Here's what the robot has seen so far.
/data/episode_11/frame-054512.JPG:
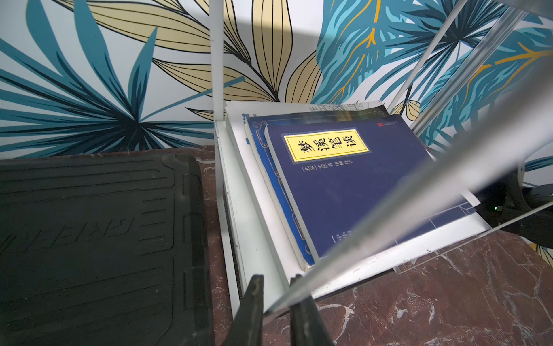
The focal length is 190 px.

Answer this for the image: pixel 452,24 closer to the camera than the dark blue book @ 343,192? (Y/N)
N.
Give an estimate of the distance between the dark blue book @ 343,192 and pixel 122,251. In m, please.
0.248 metres.
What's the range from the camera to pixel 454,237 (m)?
0.183 metres.
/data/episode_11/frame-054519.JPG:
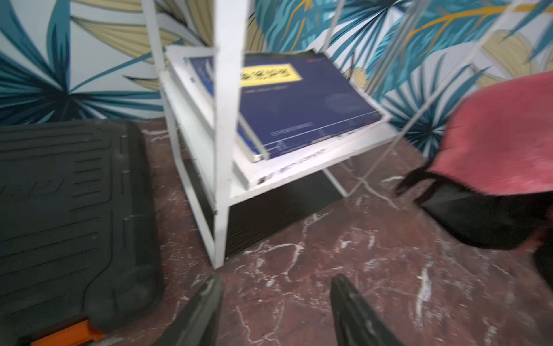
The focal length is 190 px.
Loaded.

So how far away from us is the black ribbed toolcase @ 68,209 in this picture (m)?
0.214 metres.
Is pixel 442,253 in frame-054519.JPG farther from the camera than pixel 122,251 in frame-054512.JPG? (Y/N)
Y.
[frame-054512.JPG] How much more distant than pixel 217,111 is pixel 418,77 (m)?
0.371 metres.
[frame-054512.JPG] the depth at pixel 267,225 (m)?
0.144 metres.
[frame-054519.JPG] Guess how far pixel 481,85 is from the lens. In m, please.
0.532 metres.
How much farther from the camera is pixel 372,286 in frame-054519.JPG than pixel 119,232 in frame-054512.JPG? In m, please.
0.098 metres.
